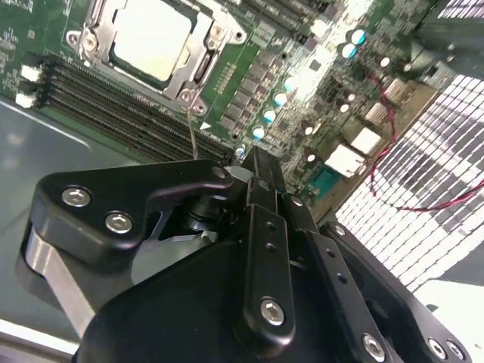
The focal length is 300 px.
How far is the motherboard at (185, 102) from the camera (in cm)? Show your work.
Physical size ~ 26.3 cm
Opposite edges: (17, 102), (406, 102)
Apparent size = 406 - 17 = 389 px
Distance from the camera = focal length * physical size / apparent size = 300 * 26.3 / 389 = 20.3 cm
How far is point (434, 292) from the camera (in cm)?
10.9
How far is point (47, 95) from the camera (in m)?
0.21
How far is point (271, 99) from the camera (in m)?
0.22
